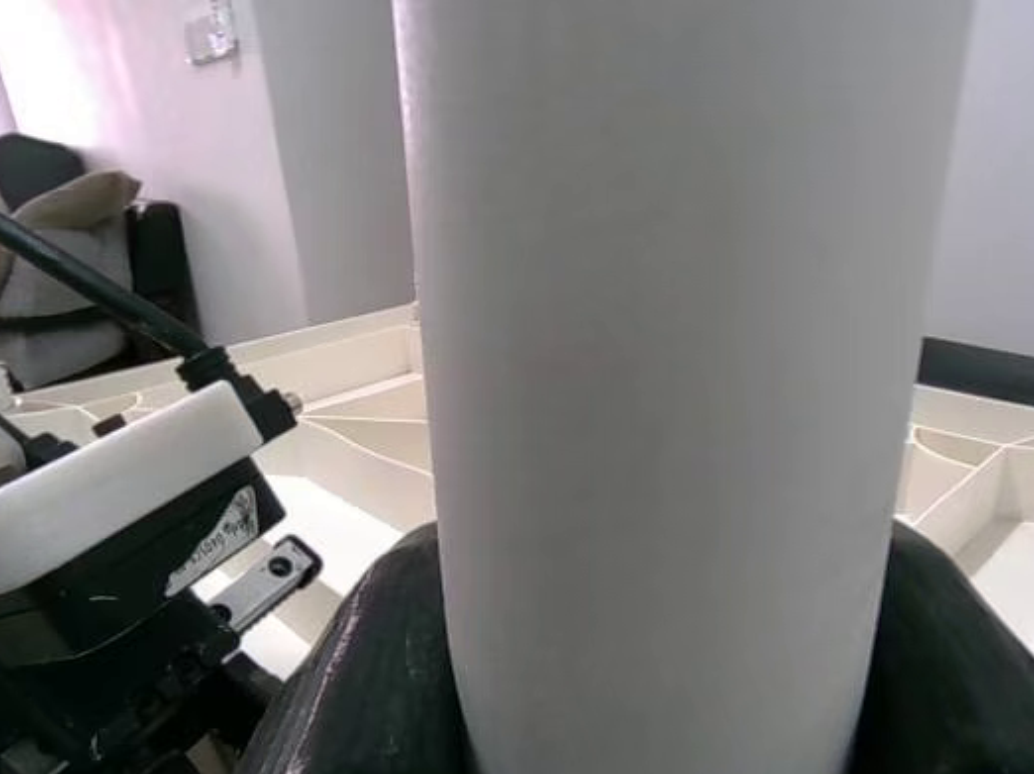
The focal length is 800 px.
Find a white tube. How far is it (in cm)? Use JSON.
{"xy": [676, 196], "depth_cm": 5.1}
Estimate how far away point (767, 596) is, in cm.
5.4
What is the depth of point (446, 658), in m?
0.063
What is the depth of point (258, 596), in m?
0.190
